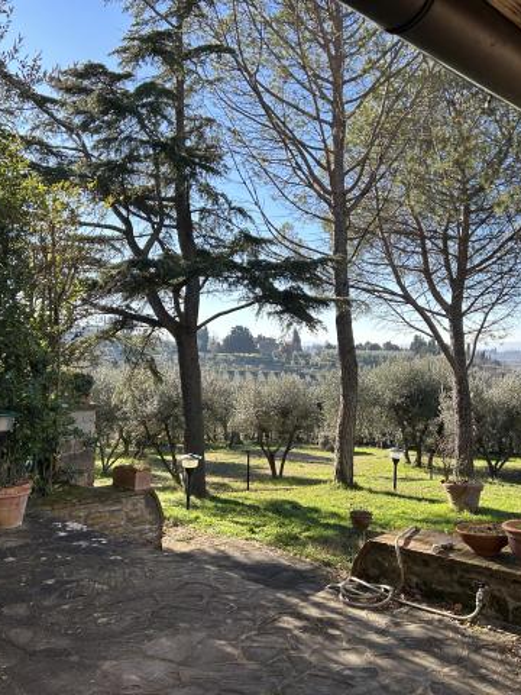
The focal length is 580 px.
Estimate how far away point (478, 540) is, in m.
4.195
